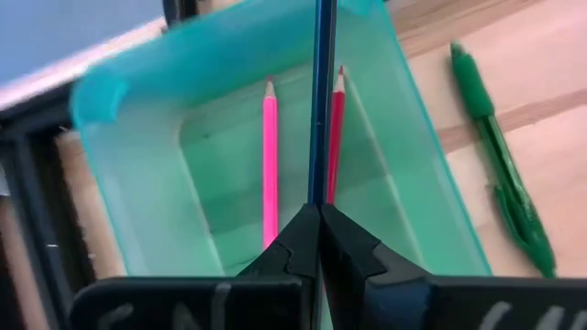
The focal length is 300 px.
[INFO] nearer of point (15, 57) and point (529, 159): point (529, 159)
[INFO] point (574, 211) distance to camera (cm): 16
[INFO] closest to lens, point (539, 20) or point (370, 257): point (370, 257)
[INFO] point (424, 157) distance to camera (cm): 17
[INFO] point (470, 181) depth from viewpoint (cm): 16
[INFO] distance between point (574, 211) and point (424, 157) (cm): 8
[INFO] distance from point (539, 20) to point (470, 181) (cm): 10
